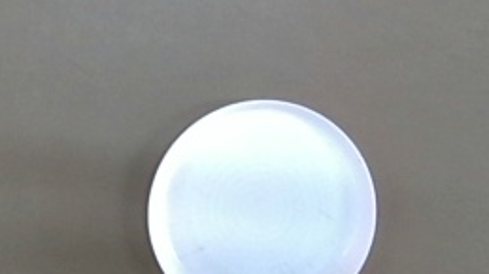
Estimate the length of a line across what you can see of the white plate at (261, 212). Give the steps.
True size ≈ 18.2 cm
Edges: (150, 213), (374, 213)
Size in pixels = 374 - 150 = 224 px
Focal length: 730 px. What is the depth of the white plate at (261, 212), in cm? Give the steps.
Depth = focal length * true size / size in pixels = 730 * 18.2 / 224 = 59.3 cm
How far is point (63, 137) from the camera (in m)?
0.599
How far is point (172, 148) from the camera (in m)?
0.583
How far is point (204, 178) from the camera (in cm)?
60.1
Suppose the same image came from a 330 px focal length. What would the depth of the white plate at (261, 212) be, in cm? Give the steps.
Depth = focal length * true size / size in pixels = 330 * 18.2 / 224 = 26.8 cm
